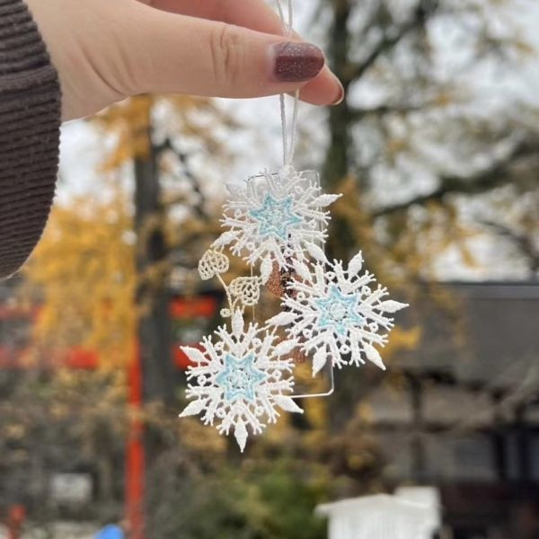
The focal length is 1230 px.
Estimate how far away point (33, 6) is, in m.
0.320
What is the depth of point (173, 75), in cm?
33.7
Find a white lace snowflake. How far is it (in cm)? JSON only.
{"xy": [241, 380], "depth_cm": 37.1}
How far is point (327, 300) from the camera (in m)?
0.374
